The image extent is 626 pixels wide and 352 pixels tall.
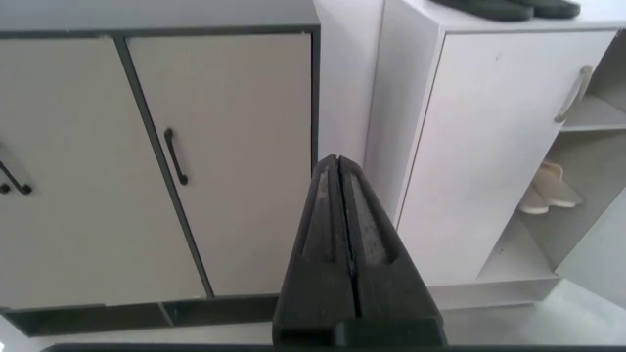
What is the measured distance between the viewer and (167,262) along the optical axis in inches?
27.41

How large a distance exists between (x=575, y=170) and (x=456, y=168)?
443mm

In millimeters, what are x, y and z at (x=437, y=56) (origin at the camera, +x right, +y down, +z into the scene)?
(181, -175, 453)

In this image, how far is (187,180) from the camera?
55.5 cm

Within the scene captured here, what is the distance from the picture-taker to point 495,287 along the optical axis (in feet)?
3.139

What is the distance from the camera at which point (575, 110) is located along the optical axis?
0.682 metres

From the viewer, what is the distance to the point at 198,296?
78.3 centimetres

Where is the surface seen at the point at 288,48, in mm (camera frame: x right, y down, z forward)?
(-29, -176, 428)

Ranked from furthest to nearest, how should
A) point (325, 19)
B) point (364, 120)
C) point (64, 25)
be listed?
point (364, 120) → point (325, 19) → point (64, 25)

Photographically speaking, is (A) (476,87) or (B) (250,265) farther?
(B) (250,265)

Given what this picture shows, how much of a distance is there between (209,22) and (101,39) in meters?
0.138

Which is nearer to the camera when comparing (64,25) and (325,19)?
(64,25)

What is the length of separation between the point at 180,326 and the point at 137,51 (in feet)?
2.465

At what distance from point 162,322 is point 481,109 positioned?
3.022ft

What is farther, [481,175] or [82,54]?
[481,175]

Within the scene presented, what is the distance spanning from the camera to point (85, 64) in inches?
16.86

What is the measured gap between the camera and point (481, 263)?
2.608 feet

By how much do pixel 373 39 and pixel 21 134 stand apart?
66.0 centimetres

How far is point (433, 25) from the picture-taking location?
449mm

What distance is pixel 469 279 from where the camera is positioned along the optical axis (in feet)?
2.756

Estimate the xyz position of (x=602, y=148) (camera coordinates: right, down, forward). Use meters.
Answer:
(0.664, -0.073, 0.723)

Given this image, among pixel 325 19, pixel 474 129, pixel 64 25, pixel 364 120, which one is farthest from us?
pixel 364 120

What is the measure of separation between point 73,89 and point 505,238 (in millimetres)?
1079
